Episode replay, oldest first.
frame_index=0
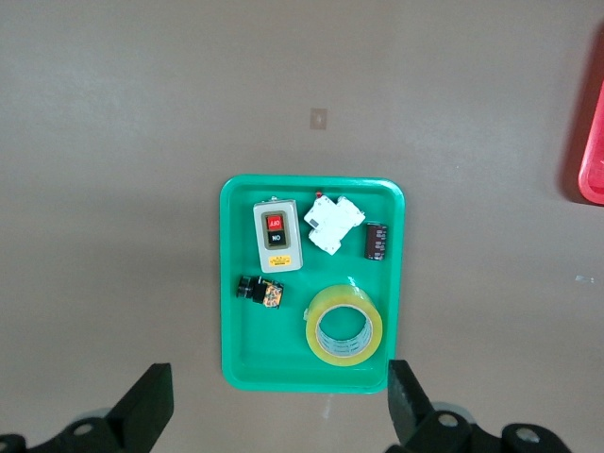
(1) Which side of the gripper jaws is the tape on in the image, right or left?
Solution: right
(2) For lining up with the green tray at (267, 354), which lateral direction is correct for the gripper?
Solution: left
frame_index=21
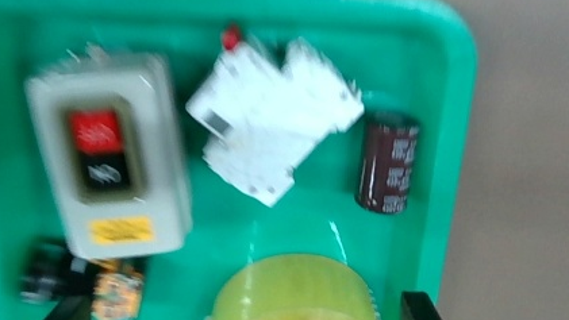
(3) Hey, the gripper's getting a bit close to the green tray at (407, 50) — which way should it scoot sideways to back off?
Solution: left
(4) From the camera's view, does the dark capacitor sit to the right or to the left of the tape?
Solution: right
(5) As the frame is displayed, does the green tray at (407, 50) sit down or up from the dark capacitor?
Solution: up
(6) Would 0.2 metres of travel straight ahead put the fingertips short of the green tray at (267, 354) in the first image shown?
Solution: Yes.
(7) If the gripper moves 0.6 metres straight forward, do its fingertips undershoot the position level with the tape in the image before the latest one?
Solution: No.
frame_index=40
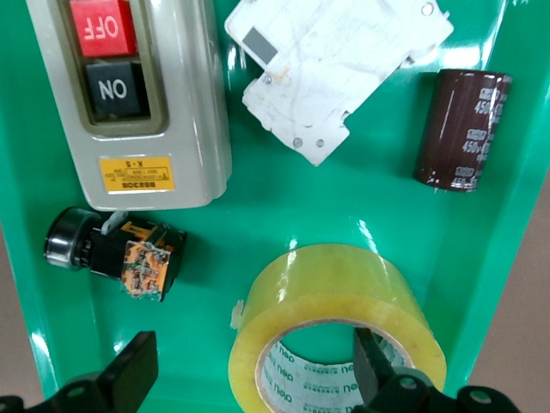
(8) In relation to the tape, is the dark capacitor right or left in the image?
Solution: right
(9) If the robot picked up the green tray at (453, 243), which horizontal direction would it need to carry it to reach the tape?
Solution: left
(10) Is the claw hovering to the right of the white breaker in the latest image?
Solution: No.
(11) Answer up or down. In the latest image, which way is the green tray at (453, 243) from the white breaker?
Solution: down
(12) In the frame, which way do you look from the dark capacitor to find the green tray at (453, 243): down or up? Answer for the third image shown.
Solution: down
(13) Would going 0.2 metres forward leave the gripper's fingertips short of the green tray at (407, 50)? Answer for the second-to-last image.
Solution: No.
